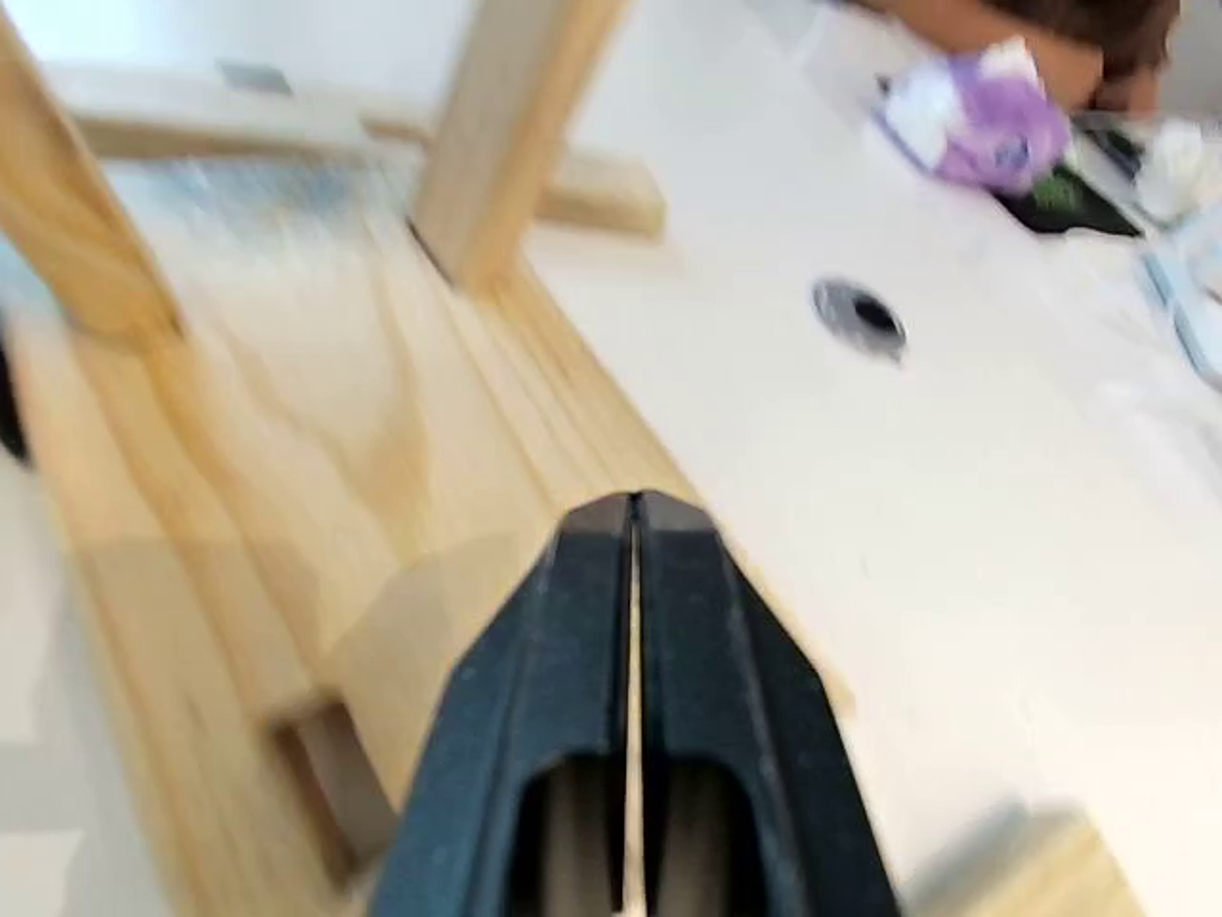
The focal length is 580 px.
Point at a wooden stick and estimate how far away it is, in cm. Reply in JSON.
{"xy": [531, 48], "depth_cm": 15.9}
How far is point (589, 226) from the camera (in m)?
0.248
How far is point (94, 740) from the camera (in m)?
0.115
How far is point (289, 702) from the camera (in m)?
0.116
